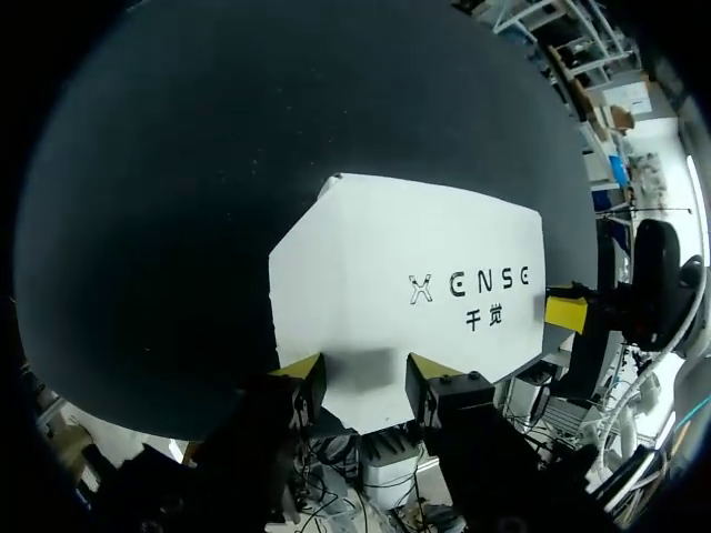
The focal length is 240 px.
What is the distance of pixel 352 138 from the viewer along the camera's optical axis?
0.495 ft

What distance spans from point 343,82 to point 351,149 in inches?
2.78

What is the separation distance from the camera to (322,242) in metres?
0.116

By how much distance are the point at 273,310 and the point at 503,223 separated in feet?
0.573

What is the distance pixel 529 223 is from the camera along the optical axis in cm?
17.1

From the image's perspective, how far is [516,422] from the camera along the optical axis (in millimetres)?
1151

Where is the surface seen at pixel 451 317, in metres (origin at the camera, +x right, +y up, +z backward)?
(0.054, -0.027, -0.139)

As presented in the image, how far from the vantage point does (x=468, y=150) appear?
0.626 ft

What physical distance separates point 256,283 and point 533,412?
178.1 cm

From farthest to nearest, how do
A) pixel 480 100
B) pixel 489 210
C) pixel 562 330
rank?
pixel 562 330 → pixel 480 100 → pixel 489 210

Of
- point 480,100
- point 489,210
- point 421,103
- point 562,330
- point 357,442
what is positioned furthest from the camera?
point 357,442

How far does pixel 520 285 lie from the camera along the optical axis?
0.540ft

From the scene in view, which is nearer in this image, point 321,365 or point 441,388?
point 441,388

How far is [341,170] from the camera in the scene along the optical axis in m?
0.149

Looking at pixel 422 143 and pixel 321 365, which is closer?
pixel 321 365

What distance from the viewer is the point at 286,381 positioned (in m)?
0.077

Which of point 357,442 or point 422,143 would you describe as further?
point 357,442

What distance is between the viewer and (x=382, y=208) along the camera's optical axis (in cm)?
12.2

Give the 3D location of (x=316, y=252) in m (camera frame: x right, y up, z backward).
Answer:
(-0.025, 0.011, -0.117)

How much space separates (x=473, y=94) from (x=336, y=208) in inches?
9.88

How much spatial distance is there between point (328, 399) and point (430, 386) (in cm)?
6.8

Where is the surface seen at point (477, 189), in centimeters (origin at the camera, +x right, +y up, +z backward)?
(10.6, 8.1, -19.4)

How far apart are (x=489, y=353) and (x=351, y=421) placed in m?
0.112
